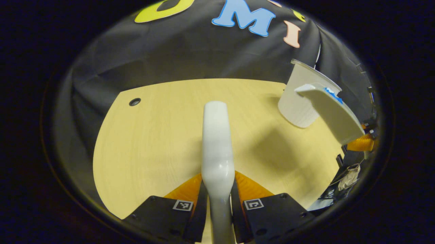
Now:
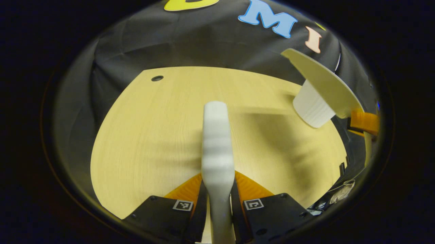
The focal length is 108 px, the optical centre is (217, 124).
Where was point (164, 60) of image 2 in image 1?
[140, 78]
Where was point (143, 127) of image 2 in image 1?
[134, 159]
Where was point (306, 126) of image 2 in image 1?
[293, 128]
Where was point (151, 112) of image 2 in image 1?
[137, 141]
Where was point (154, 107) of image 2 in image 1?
[139, 136]
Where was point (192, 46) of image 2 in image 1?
[166, 60]
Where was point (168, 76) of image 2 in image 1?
[146, 94]
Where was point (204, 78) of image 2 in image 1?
[183, 94]
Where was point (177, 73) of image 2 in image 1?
[154, 91]
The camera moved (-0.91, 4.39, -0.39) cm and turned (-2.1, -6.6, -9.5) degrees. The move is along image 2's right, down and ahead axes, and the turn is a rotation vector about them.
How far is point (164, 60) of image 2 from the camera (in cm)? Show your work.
Match in image 1: (140, 78)
Lens distortion: too large to triangulate
Depth by eye ≈ 40.2 cm
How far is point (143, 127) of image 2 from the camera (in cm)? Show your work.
Match in image 1: (134, 159)
Lens distortion: too large to triangulate
Depth by eye ≈ 20.6 cm
